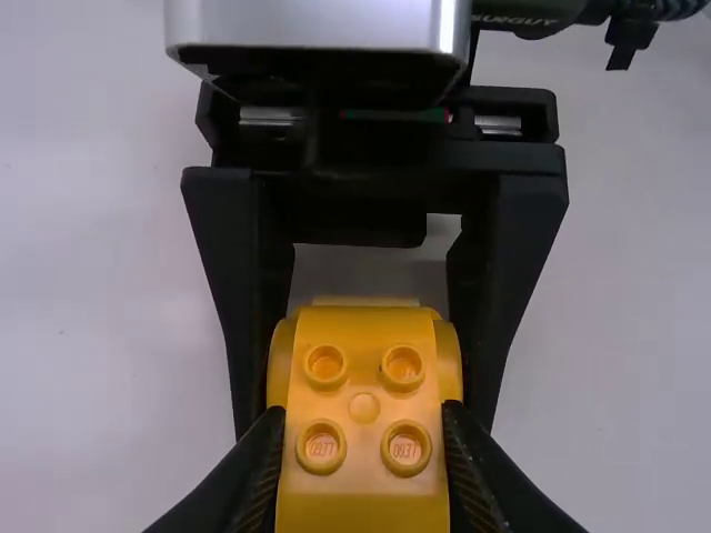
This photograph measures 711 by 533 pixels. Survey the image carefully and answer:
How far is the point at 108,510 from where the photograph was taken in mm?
126

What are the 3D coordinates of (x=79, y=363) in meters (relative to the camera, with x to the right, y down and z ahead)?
(-0.101, 0.033, 0.151)

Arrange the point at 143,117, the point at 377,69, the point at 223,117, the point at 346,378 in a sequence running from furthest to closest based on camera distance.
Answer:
1. the point at 143,117
2. the point at 223,117
3. the point at 346,378
4. the point at 377,69

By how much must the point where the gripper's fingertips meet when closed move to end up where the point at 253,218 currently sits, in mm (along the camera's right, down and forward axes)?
(-27, -47, 10)

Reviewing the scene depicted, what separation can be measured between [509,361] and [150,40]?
289 mm

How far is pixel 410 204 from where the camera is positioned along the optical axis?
0.14 metres

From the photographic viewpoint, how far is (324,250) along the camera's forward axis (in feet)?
0.60

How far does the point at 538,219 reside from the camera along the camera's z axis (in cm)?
10.3

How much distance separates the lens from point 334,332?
0.10 metres

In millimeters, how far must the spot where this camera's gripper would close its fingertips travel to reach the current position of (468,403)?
33

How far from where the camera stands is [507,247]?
105 mm

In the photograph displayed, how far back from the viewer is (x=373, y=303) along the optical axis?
0.356 feet

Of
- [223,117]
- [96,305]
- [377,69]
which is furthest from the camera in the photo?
[96,305]

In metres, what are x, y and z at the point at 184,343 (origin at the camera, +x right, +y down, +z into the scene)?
(-0.065, 0.026, 0.157)

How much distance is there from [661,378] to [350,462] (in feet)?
0.42

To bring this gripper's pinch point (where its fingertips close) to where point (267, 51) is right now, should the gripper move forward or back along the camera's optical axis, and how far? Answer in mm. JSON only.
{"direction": "back", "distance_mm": 38}

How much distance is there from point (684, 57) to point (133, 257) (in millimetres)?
345

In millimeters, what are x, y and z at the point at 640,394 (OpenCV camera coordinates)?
(96, 43, 149)

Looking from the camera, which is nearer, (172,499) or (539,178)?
(539,178)

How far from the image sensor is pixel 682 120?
0.24m

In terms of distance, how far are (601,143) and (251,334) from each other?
21.0 centimetres

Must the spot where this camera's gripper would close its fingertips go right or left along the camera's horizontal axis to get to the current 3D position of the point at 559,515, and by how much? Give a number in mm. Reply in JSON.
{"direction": "right", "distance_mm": 24}

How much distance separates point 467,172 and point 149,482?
128mm

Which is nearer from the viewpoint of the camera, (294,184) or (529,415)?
(294,184)

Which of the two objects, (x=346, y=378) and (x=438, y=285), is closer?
(x=346, y=378)

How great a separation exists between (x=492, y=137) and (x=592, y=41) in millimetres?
240

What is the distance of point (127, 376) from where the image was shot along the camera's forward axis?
149mm
